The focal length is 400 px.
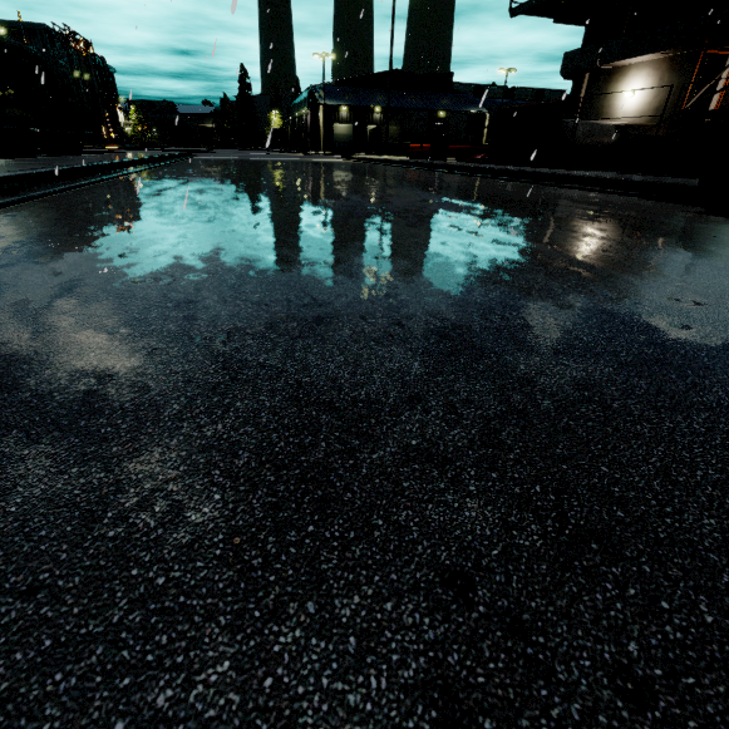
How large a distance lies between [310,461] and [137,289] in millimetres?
1788

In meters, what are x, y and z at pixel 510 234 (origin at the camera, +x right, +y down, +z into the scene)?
(1.48, -1.33, 4.17)

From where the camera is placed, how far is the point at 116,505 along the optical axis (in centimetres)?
89

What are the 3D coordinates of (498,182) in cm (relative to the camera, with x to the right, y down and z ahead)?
(376, -510, 1151)

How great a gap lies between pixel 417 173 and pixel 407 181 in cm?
436

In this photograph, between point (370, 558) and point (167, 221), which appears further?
point (167, 221)

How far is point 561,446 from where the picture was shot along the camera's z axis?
1139 millimetres

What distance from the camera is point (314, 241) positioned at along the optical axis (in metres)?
3.56

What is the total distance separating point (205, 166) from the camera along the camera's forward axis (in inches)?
627

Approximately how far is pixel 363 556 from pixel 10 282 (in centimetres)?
265

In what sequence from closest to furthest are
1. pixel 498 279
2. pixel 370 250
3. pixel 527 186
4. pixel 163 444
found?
1. pixel 163 444
2. pixel 498 279
3. pixel 370 250
4. pixel 527 186

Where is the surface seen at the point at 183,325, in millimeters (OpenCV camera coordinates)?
(-820, -176, 1809)

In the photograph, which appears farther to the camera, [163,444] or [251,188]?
[251,188]

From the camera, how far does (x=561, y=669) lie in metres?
0.63

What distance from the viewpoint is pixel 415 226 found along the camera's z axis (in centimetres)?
443

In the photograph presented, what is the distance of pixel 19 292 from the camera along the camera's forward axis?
213 cm

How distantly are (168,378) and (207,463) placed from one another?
511 mm

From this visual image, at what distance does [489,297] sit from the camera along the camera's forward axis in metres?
2.30

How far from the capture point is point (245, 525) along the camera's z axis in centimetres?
86

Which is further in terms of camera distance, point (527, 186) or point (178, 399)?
point (527, 186)

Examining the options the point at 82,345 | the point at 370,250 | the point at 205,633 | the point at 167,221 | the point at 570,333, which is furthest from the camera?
the point at 167,221

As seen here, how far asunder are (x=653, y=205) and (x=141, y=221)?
26.1 ft

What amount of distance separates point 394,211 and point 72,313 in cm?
440
